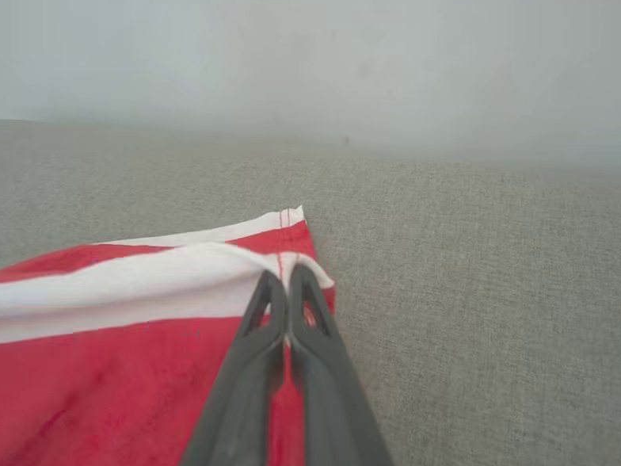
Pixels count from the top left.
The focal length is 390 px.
How much further from the lens than point (352, 212) is point (281, 39)?
Answer:
5.7 in
If you measured straight from point (589, 372) to point (123, 192) with a ruler, what would you get?
Answer:
13.6 in
Is point (526, 330) more than 3 in from where the picture was taken? Write 1 for yes and 0 for no.
Answer:
1
Can you see whether point (123, 192) or point (589, 372) is farther from the camera?
Answer:
point (123, 192)
What's the distance from my viewpoint to point (554, 378)?
Answer:
7.0 in
What distance separates point (382, 54) from the camera?
Answer:
15.7 in
For the log: distance between point (554, 378) and point (281, 39)?
Answer:
15.5 in
